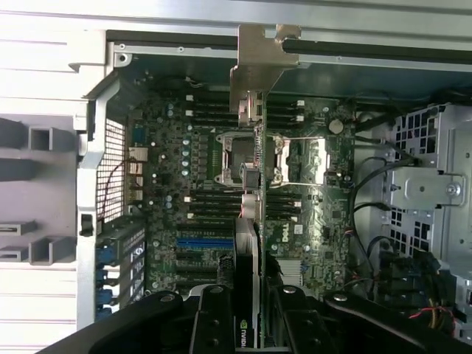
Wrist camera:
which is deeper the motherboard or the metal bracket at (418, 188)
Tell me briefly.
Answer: Looks like the motherboard.
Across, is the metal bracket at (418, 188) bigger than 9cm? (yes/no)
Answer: no
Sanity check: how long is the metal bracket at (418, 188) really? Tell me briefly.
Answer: Best guess, 8.6cm.
